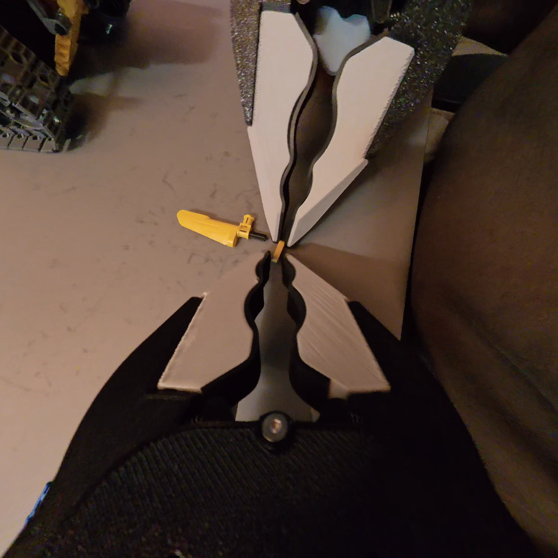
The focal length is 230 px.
Which one is closer to the lens, the black tracked model @ (27, 99) or the spot at (39, 149), in this image? black tracked model @ (27, 99)
Camera-wise, the spot at (541, 293) or the grey table @ (121, 302), which is closer? spot at (541, 293)
Could you estimate how far the spot at (44, 141) is from the camera in centimeters? Number only. 17.8
What is the depth value of the black pin @ (211, 227) in centimeters? Number only. 15.4
Find the distance between the spot at (348, 229) and the camera. Answer in centimeters. Number only. 16.1
